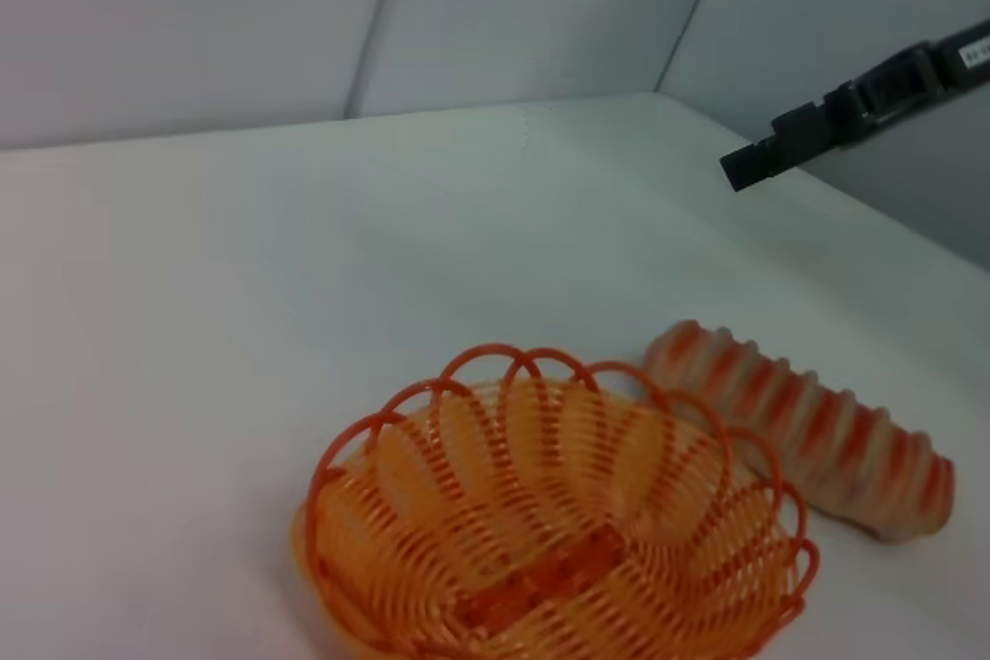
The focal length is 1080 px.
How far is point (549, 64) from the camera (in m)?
0.790
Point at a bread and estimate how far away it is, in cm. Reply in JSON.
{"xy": [861, 469], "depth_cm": 44.1}
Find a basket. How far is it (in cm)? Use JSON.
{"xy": [534, 517], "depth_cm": 37.1}
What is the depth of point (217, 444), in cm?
35.9
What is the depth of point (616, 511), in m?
0.389
